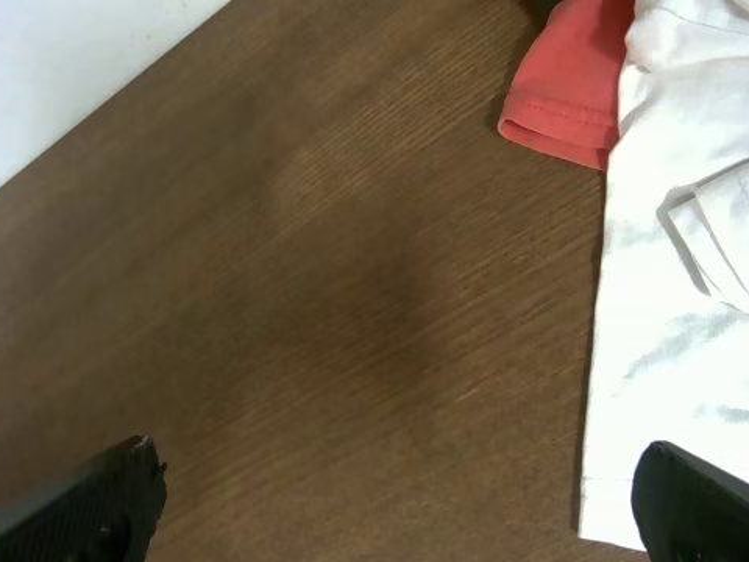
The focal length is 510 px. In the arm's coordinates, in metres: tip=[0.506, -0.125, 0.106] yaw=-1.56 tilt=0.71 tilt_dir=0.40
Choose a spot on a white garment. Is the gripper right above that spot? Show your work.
White garment: pixel (748, 372)
Spot straight below the gripper: (488, 427)
Error right in the image ≈ 0.089 m
Error up in the image ≈ 0.020 m
Image right, in the arm's axes = (cos(yaw), sin(yaw)) = (cos(-1.56), sin(-1.56)) = (0.011, -1.000)
Image up, in the arm's axes = (-sin(yaw), cos(yaw)) = (1.000, 0.011)
Move = error right × image right + error up × image up = 0.089 × (0.011, -1.000) + 0.020 × (1.000, 0.011) = (0.021, -0.089) m
Target = tip + move = (0.506, -0.125) + (0.021, -0.089) = (0.527, -0.214) m
Distance to move = √(0.021² + (-0.089)²) = 0.091 m
Lined up (within 0.02 m)? 0.091 ≥ 0.02, so no
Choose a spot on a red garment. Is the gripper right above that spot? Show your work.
Red garment: pixel (560, 108)
Spot straight below the gripper: (488, 427)
Error right in the image ≈ 0.035 m
Error up in the image ≈ 0.125 m
Image right, in the arm's axes = (cos(yaw), sin(yaw)) = (cos(-1.56), sin(-1.56)) = (0.011, -1.000)
Image up, in the arm's axes = (-sin(yaw), cos(yaw)) = (1.000, 0.011)
Move = error right × image right + error up × image up = 0.035 × (0.011, -1.000) + 0.125 × (1.000, 0.011) = (0.125, -0.034) m
Target = tip + move = (0.506, -0.125) + (0.125, -0.034) = (0.631, -0.159) m
Distance to move = √(0.125² + (-0.034)²) = 0.130 m
Lined up (within 0.02 m)? 0.130 ≥ 0.02, so no
